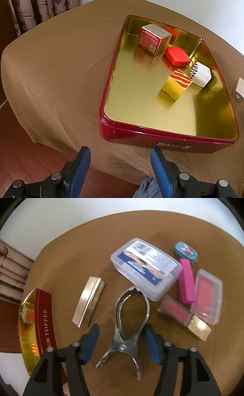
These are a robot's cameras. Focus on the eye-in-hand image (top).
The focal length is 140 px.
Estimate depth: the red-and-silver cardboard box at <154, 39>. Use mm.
226 mm

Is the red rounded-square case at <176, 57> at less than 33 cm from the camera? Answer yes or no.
Yes

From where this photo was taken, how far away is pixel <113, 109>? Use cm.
18.2 cm

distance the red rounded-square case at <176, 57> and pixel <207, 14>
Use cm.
40.0 cm

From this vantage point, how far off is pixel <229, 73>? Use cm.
29.4 cm

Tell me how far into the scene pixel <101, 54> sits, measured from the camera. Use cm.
24.7 cm

